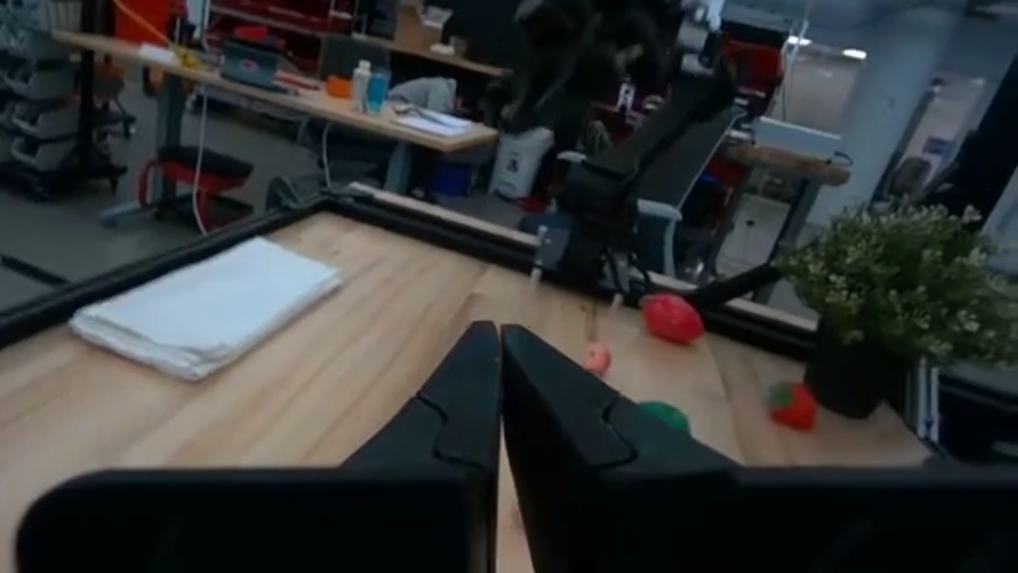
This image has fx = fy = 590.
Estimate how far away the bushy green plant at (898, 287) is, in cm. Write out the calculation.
True size ~ 13.9 cm
Edge pixels: (898, 208), (898, 354)
Size in pixels = 354 - 208 = 146 px
Depth = focal length * true size / size in pixels = 590 * 13.9 / 146 = 56.2 cm
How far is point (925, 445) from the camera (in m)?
0.586
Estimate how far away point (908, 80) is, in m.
4.041
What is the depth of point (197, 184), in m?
2.935
